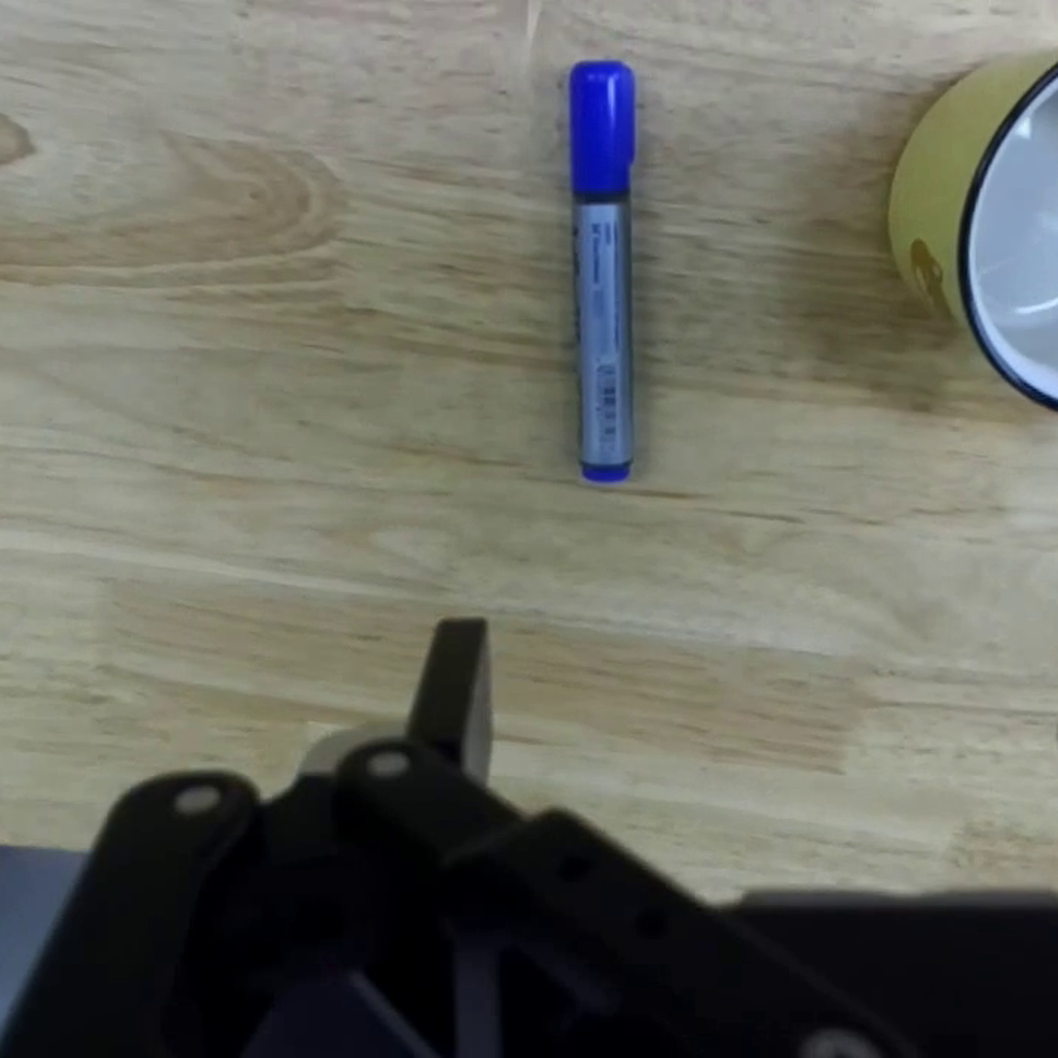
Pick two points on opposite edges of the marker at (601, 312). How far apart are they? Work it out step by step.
Physical span ~ 12.7 cm
Edge pixels: (601, 60), (601, 482)
Apparent span = 482 - 60 = 422 px
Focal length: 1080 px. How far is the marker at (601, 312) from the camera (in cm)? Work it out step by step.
Depth = focal length * physical span / apparent span = 1080 * 12.7 / 422 = 32.5 cm
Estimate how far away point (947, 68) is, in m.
0.328
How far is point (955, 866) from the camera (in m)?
0.438
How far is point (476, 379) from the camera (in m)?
0.360
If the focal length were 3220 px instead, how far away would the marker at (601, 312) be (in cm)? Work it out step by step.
Depth = focal length * physical span / apparent span = 3220 * 12.7 / 422 = 96.9 cm
